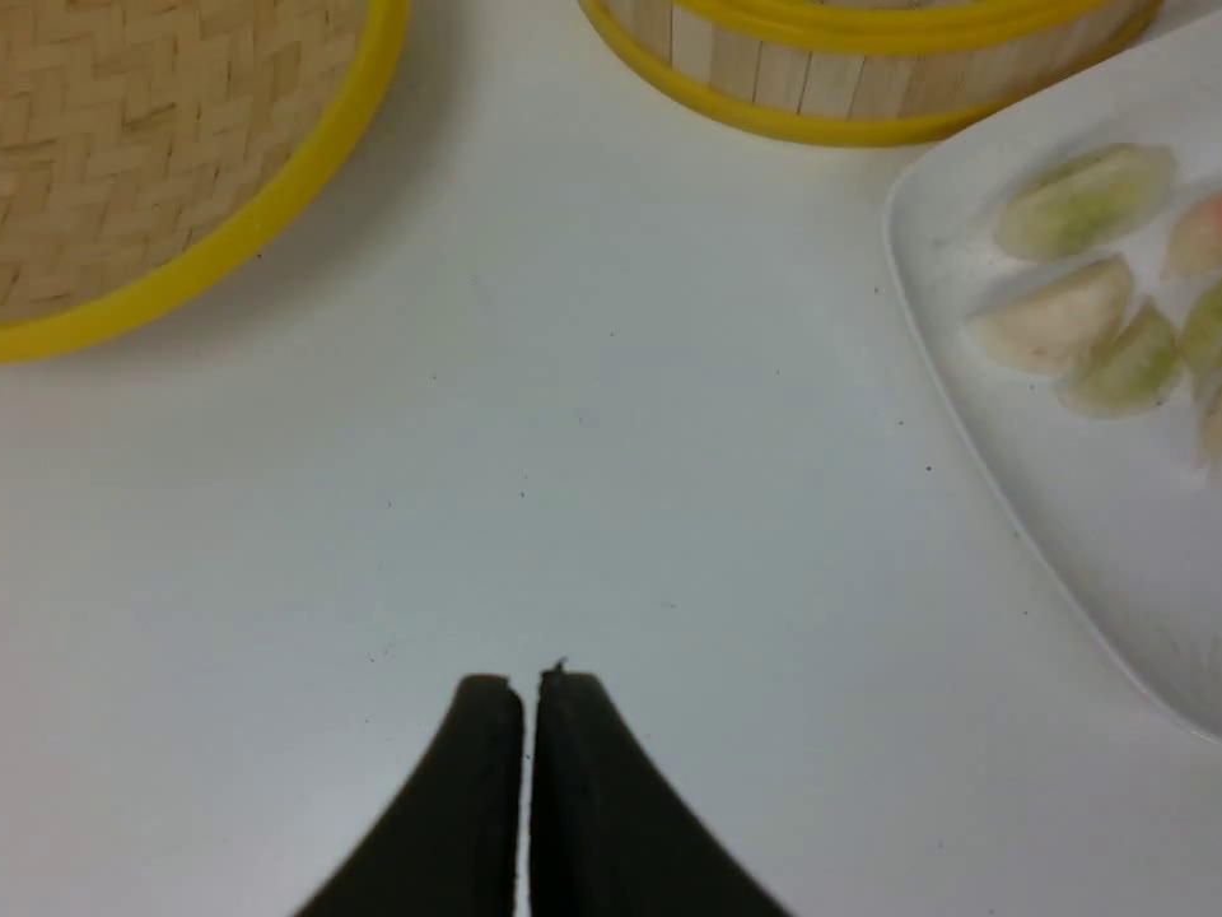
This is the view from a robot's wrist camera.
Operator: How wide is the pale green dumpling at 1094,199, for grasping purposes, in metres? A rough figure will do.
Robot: 0.03 m
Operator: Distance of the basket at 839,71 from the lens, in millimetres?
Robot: 399 mm
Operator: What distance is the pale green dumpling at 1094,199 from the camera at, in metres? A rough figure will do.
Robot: 0.40 m
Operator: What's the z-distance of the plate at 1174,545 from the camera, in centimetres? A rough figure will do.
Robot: 38 cm
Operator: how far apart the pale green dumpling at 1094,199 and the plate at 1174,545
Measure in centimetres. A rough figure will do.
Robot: 12 cm
